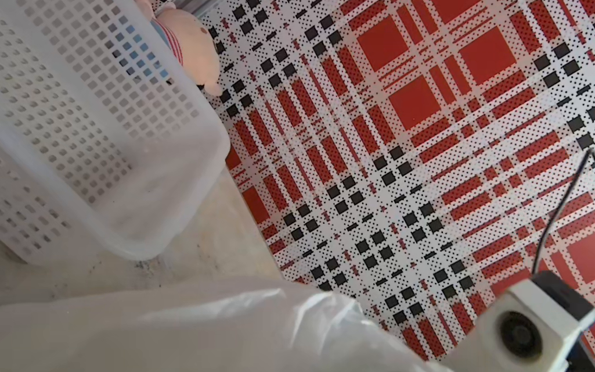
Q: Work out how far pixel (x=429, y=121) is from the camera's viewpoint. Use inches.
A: I'd estimate 26.2 inches.
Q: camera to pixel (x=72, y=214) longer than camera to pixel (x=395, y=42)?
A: No
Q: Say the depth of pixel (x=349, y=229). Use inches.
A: Maybe 28.5 inches.
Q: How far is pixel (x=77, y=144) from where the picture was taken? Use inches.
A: Pixel (x=77, y=144) sits about 17.4 inches away.
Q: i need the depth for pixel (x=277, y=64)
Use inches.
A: 29.7 inches or so.
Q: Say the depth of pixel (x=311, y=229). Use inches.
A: Estimated at 29.4 inches.
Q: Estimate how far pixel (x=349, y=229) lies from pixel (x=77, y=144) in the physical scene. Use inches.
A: The distance is about 17.5 inches.
